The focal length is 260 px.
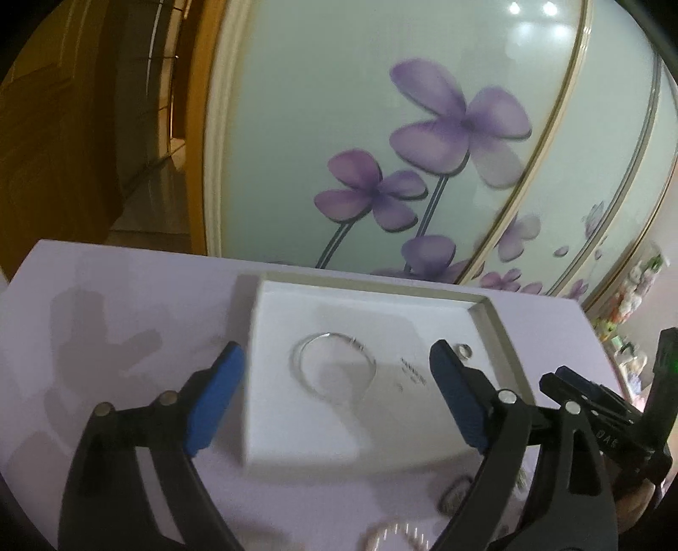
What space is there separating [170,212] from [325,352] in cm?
179.1

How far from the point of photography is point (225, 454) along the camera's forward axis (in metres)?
0.15

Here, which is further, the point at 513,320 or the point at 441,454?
the point at 513,320

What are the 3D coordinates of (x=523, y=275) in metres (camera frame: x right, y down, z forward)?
(0.858, -0.006, 0.983)

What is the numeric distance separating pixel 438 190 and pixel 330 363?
0.56m

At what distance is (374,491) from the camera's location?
153 mm

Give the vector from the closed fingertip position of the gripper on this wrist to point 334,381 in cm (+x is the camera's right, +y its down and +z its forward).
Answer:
(-0.2, 5.8, 8.7)

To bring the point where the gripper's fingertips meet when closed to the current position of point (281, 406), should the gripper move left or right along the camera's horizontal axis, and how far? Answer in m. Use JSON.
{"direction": "left", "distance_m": 0.045}

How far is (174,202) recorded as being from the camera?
5.206ft

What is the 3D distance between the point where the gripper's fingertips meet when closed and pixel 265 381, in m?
0.10

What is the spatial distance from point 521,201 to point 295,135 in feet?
2.21

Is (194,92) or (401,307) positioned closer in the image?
(401,307)

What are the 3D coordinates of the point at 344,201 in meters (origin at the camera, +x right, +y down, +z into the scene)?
(0.015, -0.183, 0.615)

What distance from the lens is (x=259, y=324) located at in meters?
0.23

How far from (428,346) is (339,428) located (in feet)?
0.46

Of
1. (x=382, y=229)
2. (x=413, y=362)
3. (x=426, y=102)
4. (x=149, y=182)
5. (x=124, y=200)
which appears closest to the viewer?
(x=413, y=362)

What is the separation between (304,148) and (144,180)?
200.5cm

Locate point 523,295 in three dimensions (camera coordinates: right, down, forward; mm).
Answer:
(361, 37, 411)

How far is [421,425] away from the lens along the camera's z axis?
204mm

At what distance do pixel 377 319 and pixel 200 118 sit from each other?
494mm

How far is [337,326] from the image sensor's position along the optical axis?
260mm

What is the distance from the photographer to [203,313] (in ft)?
0.76

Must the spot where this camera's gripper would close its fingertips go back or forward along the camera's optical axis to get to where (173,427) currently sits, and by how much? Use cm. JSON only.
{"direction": "back", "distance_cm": 7.6}

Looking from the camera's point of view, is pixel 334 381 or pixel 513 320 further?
pixel 513 320

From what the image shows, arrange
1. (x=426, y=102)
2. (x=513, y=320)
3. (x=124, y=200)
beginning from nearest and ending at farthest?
(x=513, y=320)
(x=426, y=102)
(x=124, y=200)

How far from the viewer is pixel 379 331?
0.886ft

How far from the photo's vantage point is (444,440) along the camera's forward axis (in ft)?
0.64
